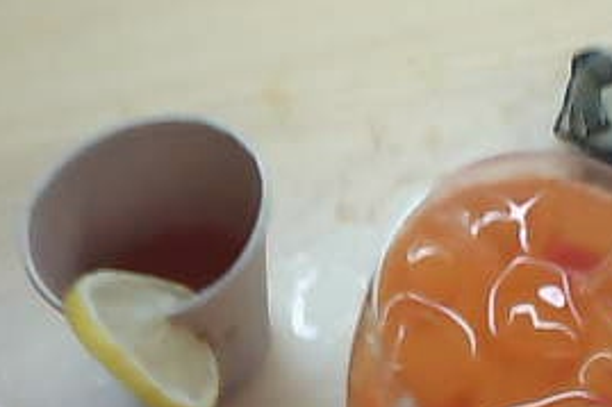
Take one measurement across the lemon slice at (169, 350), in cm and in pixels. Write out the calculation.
Real size ≈ 5.2 cm
Opposite edges: (92, 273), (216, 397)
Size in the image = √((216 - 92)² + (397 - 273)²) = 175 px
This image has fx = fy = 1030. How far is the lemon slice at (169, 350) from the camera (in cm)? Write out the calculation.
Depth = focal length × real size / size in the image = 1030 × 5.2 / 175 = 30.6 cm
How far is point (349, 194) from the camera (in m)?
0.436
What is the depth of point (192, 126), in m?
0.344
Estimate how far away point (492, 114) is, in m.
0.461
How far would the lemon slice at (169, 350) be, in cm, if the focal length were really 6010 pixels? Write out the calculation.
Depth = focal length × real size / size in the image = 6010 × 5.2 / 175 = 178.6 cm
